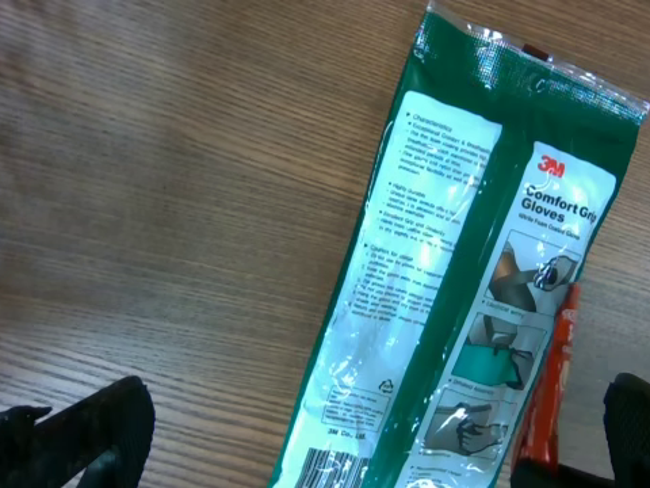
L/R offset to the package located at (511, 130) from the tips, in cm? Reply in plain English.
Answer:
The lateral shift required before the jaws line up with the package located at (511, 130) is 6.7 centimeters right.
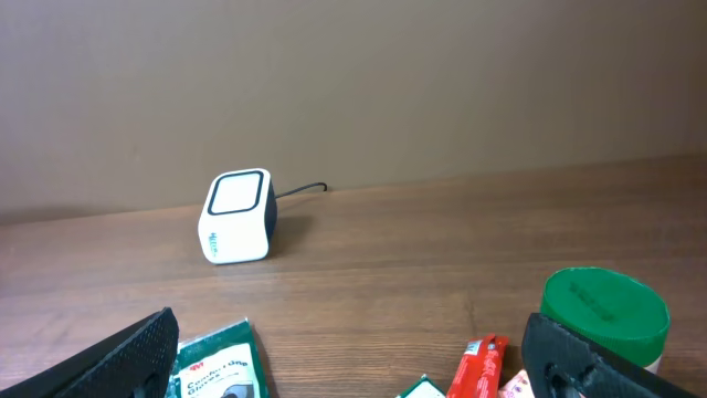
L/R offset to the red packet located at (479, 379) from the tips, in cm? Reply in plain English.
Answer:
The lateral shift required before the jaws line up with the red packet located at (479, 379) is 8.9 centimeters right.
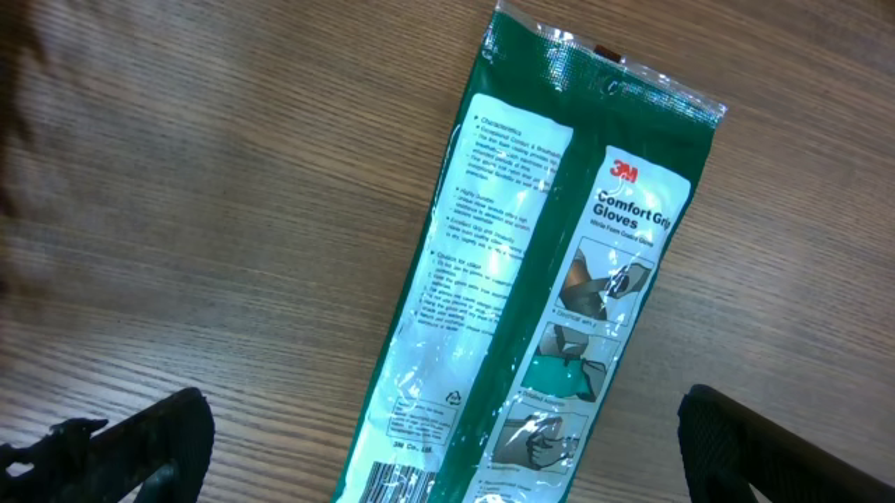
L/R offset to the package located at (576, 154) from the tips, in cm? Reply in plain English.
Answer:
The lateral shift required before the jaws line up with the package located at (576, 154) is 6.4 centimeters right.
